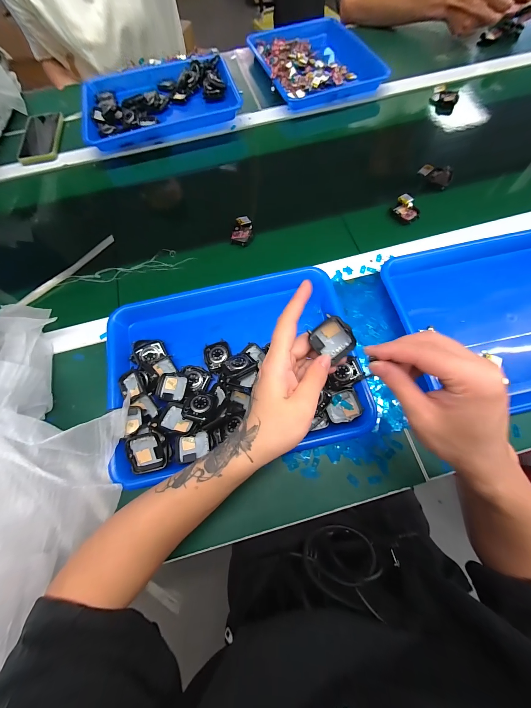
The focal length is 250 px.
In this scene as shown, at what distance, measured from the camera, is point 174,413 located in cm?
32.3

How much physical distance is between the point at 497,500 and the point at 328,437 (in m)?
0.162

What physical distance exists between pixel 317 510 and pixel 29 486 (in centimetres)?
32.4

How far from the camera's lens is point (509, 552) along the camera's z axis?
0.799 feet

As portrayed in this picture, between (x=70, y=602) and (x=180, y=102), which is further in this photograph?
(x=180, y=102)

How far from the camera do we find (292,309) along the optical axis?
0.220 meters

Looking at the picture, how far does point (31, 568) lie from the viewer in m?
0.243

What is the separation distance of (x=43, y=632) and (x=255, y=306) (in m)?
0.375

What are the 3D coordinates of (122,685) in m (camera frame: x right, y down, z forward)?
(-0.114, 0.263, 0.199)

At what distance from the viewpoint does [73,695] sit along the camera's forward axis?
7.15 inches

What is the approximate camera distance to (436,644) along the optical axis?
25.4 cm

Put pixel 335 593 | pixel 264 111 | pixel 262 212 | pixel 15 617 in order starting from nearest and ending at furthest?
pixel 15 617, pixel 335 593, pixel 264 111, pixel 262 212

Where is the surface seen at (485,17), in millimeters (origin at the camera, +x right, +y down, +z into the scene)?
(496, -760, 565)

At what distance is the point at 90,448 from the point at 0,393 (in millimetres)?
102

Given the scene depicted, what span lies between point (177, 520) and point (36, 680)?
12.7cm

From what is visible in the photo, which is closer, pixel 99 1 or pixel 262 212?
pixel 99 1

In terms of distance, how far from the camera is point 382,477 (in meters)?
0.311

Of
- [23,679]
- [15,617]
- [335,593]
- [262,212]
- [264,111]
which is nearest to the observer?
[23,679]

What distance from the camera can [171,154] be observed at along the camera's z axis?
0.560 m

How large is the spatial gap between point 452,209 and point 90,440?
0.718 m

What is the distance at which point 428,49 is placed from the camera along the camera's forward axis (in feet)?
2.161

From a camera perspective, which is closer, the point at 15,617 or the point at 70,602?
the point at 70,602

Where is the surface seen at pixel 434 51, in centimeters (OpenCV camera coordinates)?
(44.1, -78.6, 65.2)
